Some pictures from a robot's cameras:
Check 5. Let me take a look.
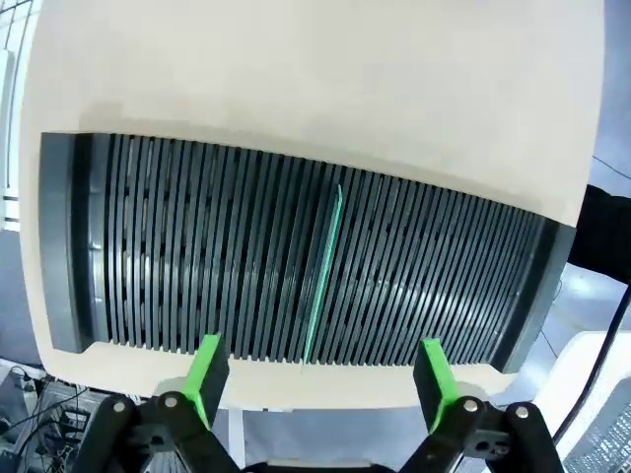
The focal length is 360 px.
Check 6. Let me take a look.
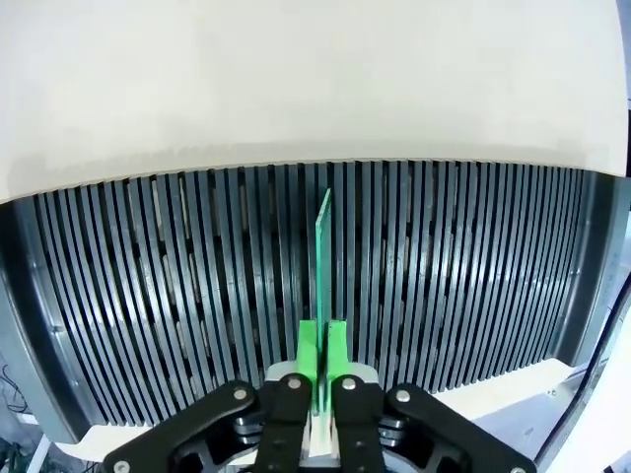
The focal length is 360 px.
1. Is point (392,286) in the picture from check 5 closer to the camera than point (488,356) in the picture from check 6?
no
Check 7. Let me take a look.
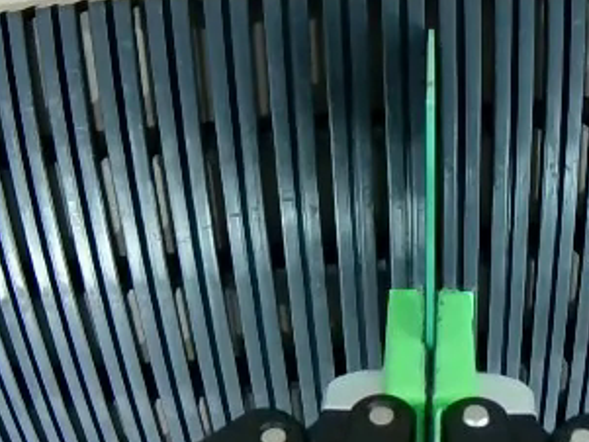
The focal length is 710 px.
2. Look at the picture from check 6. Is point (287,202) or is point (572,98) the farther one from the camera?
point (572,98)
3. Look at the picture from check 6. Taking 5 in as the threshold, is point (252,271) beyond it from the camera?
yes
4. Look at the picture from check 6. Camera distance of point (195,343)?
roughly 8.2 in
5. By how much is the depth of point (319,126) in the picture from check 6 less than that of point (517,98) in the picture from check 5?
3.4 in
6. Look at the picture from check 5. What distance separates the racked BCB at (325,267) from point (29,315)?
roughly 59.7 in
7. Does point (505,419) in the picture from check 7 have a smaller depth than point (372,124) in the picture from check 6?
yes
